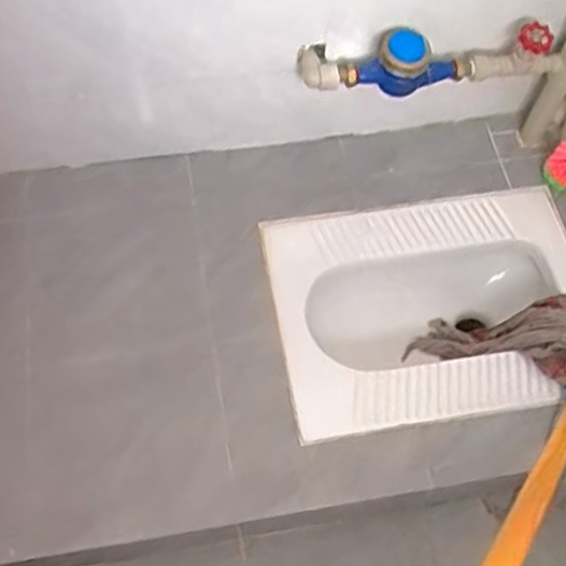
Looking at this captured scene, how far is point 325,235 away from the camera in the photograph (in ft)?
4.41

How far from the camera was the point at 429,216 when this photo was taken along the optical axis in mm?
1381

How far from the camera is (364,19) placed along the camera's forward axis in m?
1.23

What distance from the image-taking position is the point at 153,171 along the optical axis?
1411 millimetres

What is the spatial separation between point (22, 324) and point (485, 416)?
0.81 m

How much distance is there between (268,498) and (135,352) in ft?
1.12

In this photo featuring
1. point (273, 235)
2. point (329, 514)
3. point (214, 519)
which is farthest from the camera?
point (273, 235)

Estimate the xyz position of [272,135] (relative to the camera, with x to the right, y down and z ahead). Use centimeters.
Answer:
(-2.0, -29.2, 143.1)

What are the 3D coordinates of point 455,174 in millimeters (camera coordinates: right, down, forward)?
(345, -215, 1432)

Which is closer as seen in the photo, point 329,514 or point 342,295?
point 329,514

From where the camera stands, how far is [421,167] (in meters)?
1.43

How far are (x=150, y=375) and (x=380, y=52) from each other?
67.0cm

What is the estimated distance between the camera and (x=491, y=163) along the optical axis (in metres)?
1.44

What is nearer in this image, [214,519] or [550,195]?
[214,519]

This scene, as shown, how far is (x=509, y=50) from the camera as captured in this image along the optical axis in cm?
129.0

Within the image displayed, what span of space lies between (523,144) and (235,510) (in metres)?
0.92

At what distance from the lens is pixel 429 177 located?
56.05 inches

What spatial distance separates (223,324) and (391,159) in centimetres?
48.4

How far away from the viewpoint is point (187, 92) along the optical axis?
1.32 m

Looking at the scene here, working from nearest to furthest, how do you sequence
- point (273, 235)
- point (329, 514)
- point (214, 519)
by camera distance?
point (214, 519)
point (329, 514)
point (273, 235)

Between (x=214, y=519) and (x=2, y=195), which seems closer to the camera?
(x=214, y=519)

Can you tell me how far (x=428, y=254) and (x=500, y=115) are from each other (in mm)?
360

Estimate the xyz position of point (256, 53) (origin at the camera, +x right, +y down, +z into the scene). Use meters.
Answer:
(-0.046, -0.400, 1.272)
